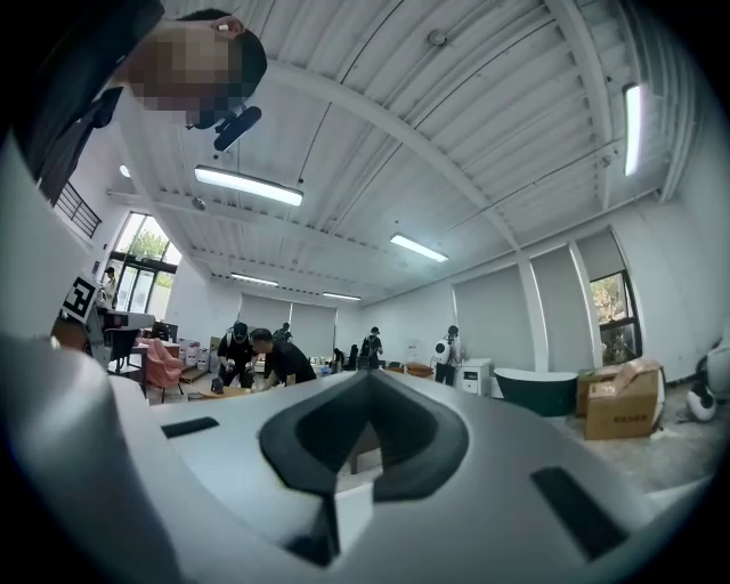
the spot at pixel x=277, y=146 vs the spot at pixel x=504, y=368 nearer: The spot at pixel x=277, y=146
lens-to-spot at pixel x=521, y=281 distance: 8.6 ft
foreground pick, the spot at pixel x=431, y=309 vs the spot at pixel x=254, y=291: The spot at pixel x=431, y=309
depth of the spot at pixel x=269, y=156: 4.4 ft
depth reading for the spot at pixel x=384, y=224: 8.0 ft
